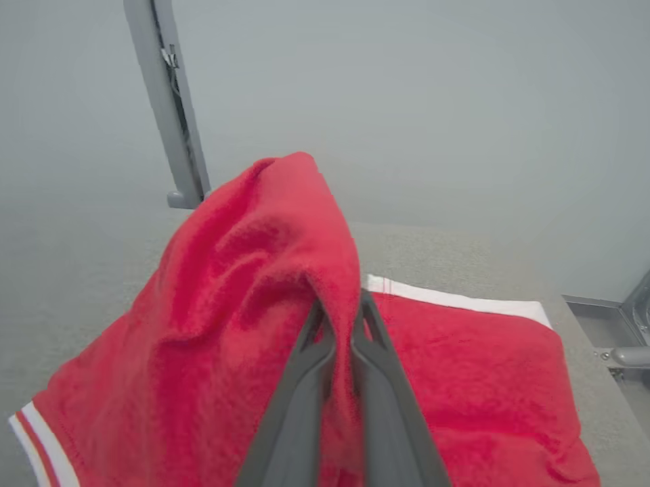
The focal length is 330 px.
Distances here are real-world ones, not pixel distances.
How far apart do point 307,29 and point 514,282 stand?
1.648 ft

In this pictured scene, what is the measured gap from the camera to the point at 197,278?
0.468 ft

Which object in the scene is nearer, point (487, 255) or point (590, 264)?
point (487, 255)

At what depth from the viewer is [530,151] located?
23.98 inches

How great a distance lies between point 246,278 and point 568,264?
0.82 m

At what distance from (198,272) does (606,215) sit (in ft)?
2.65

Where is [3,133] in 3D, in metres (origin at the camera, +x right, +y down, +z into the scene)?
(-0.663, -0.226, 0.710)

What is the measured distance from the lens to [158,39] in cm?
60.5

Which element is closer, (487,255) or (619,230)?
(487,255)

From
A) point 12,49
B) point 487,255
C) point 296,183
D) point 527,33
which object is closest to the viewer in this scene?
point 296,183

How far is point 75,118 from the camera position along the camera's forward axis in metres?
0.68

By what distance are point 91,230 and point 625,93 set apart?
0.83m

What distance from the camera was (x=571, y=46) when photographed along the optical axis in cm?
51.8

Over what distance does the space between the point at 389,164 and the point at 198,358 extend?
1.925 feet

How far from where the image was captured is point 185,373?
13.4 centimetres

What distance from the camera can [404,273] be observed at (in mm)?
327

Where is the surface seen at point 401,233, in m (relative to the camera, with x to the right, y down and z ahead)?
(0.093, -0.013, 0.405)

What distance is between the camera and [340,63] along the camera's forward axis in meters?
0.58

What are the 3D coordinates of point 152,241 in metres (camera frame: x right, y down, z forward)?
(-0.196, -0.002, 0.390)

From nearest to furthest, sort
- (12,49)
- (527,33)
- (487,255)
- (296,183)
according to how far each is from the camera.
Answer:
(296,183)
(487,255)
(527,33)
(12,49)

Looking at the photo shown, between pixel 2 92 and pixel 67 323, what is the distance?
67.0cm

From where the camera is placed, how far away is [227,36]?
0.58m
